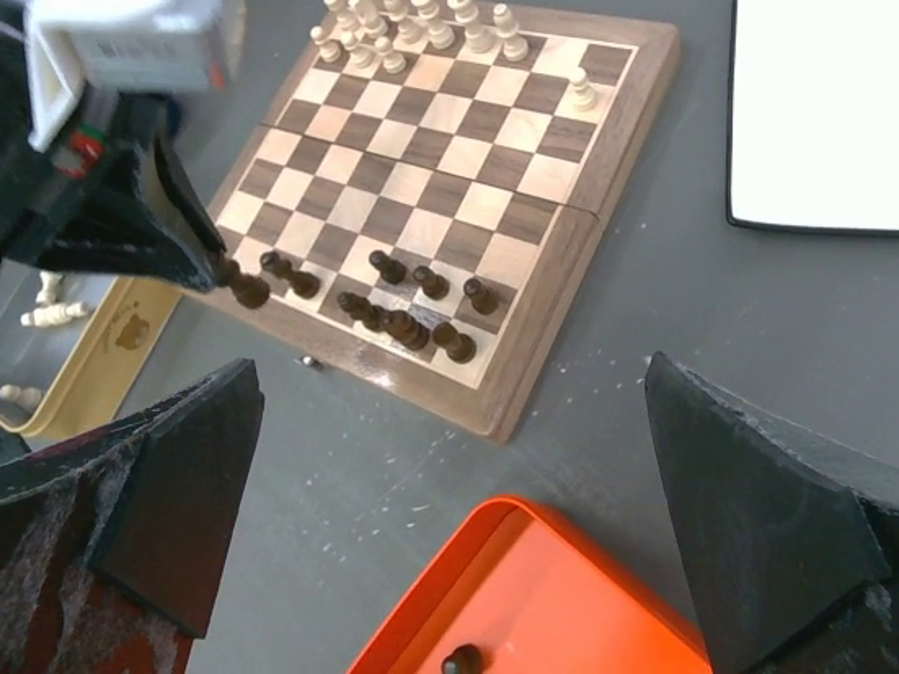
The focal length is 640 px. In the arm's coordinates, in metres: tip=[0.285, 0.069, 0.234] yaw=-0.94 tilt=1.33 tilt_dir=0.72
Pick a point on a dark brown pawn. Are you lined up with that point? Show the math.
Dark brown pawn: pixel (459, 346)
Going straight down, the gripper lands at: (591, 497)
Offset right in the image ≈ -0.063 m
Offset up in the image ≈ 0.080 m
Image right, in the arm's axes = (cos(yaw), sin(yaw)) = (cos(-0.94), sin(-0.94)) = (0.590, -0.808)
Image up, in the arm's axes = (-sin(yaw), cos(yaw)) = (0.808, 0.590)
Move = offset right * image right + offset up * image up = -0.063 * (0.590, -0.808) + 0.080 * (0.808, 0.590) = (0.027, 0.098) m
Goal = tip + move = (0.285, 0.069) + (0.027, 0.098) = (0.312, 0.167) m
Length of the move = sqrt(0.027^2 + 0.098^2) = 0.102 m
Lined up (within 0.02 m)? 0.102 >= 0.02, so no
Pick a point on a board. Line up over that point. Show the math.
Board: pixel (459, 164)
Going straight down, the gripper lands at: (591, 497)
Offset right in the image ≈ -0.066 m
Offset up in the image ≈ 0.210 m
Image right, in the arm's axes = (cos(yaw), sin(yaw)) = (cos(-0.94), sin(-0.94)) = (0.590, -0.808)
Image up, in the arm's axes = (-sin(yaw), cos(yaw)) = (0.808, 0.590)
Move = offset right * image right + offset up * image up = -0.066 * (0.590, -0.808) + 0.210 * (0.808, 0.590) = (0.131, 0.177) m
Goal = tip + move = (0.285, 0.069) + (0.131, 0.177) = (0.416, 0.246) m
Length of the move = sqrt(0.131^2 + 0.177^2) = 0.220 m
Lined up before the move (within 0.02 m)? 0.220 >= 0.02, so no
